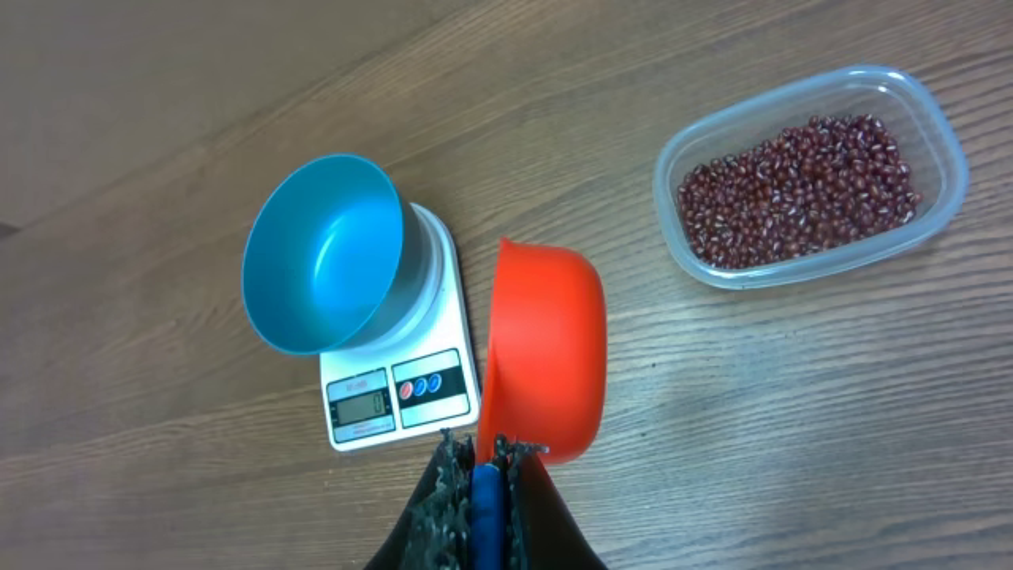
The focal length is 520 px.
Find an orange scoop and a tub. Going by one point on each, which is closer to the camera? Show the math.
Orange scoop: pixel (546, 357), depth ≈ 11.1 cm
Tub: pixel (937, 146), depth ≈ 28.4 cm
Compare the depths: 11.1 < 28.4
Answer: orange scoop
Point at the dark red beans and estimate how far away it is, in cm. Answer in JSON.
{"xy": [800, 190], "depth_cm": 32.8}
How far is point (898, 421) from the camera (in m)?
0.315
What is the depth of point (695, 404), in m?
0.365
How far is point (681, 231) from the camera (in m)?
0.330
